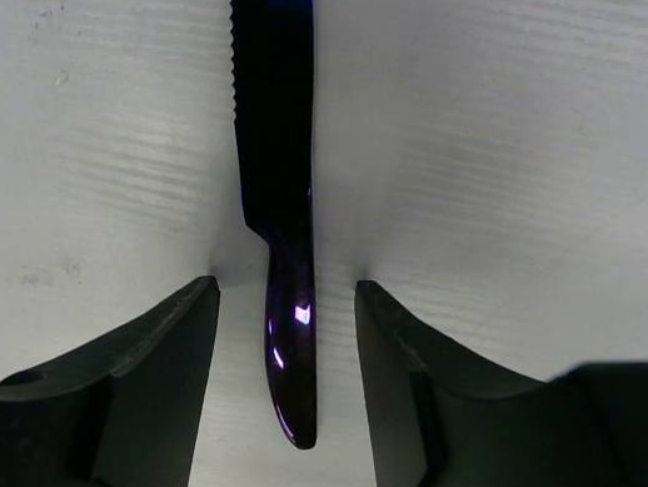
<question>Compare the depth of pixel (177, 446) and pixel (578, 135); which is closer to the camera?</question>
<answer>I'd say pixel (177, 446).</answer>
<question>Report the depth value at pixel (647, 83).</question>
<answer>Approximately 11.7 cm.</answer>
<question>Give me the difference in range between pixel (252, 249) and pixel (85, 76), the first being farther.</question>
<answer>Just about 2.9 cm.</answer>
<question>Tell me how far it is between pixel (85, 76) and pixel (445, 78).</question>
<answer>Estimated: 8.7 cm.</answer>
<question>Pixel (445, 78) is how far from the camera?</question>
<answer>That's 11.6 cm.</answer>
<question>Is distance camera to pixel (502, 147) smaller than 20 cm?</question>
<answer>Yes</answer>
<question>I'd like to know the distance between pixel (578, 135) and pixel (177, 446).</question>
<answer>My estimate is 12.1 cm.</answer>
